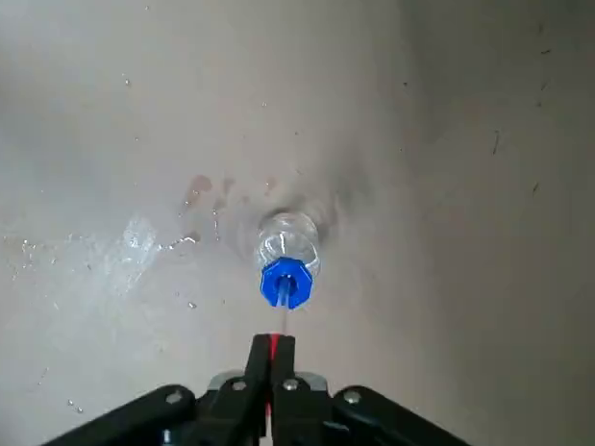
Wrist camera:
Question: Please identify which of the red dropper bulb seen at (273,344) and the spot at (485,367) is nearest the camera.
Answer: The red dropper bulb seen at (273,344) is closer to the camera.

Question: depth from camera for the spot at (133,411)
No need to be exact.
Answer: Looks like 0.10 m.

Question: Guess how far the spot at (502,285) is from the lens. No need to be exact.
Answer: Approximately 0.37 m.

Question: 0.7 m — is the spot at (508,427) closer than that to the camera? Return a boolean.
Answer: true

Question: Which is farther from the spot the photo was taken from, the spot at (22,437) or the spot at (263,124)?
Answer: The spot at (22,437) sits farther back.

